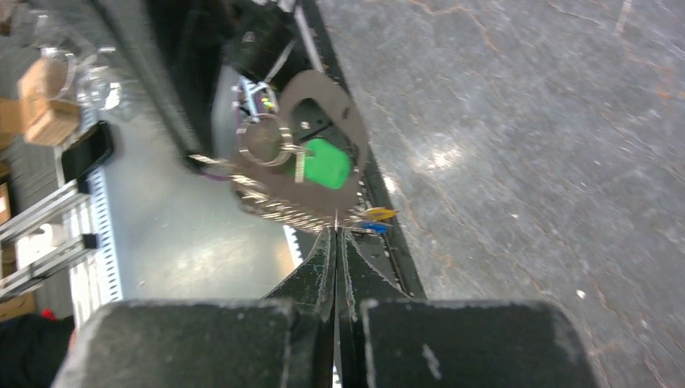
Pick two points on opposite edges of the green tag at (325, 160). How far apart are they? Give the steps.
Physical size ≈ 2.1 cm
Edges: (317, 182), (332, 145)
Size in pixels = √((332 - 317)² + (182 - 145)²) = 40 px
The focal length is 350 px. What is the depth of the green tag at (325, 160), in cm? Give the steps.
Distance from the camera = focal length × physical size / size in pixels = 350 × 2.1 / 40 = 18.4 cm
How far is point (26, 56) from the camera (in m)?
2.316
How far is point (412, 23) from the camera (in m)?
0.457
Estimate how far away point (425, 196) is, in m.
0.423
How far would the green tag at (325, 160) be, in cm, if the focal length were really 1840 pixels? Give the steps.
Distance from the camera = focal length × physical size / size in pixels = 1840 × 2.1 / 40 = 96.6 cm
